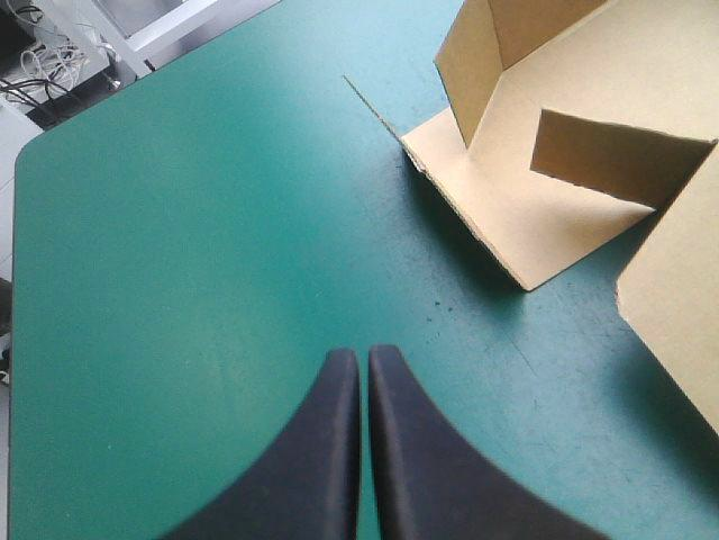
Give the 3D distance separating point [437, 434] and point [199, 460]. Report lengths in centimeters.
The distance is about 36.3 cm.
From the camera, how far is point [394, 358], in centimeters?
10.7 cm from the camera.
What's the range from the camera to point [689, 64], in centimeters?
It's 42.6 cm away.
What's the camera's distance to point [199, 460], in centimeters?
It's roughly 39.9 cm from the lens.
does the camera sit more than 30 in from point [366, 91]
No
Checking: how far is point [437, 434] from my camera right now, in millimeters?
It's about 82 mm away.
